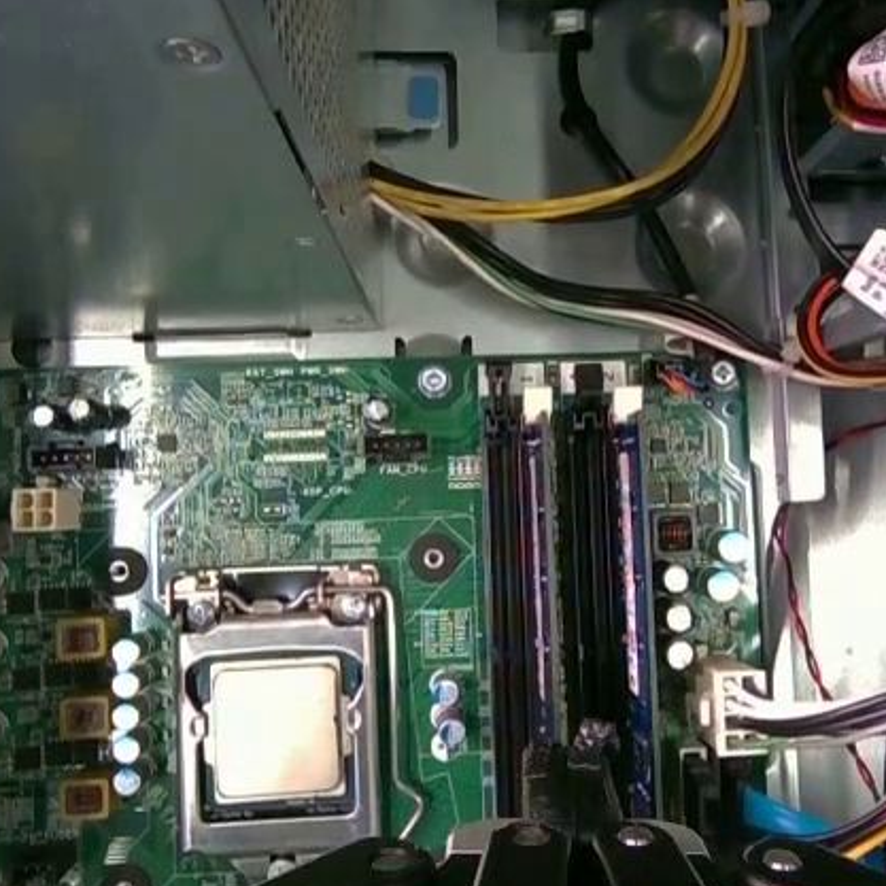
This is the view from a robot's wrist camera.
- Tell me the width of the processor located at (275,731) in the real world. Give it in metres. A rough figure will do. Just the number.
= 0.03
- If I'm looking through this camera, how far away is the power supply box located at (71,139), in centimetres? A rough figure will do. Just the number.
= 10
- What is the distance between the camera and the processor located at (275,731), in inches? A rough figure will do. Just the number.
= 8
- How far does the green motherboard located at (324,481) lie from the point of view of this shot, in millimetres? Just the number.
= 206
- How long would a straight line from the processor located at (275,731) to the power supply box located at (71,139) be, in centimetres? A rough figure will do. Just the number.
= 14
